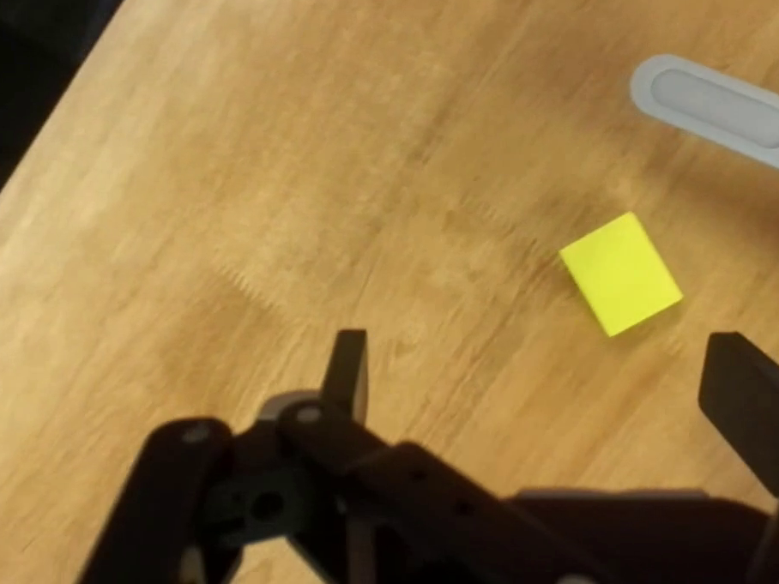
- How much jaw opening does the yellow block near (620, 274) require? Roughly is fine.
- 3 centimetres
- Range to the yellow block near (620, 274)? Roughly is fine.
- 21 centimetres
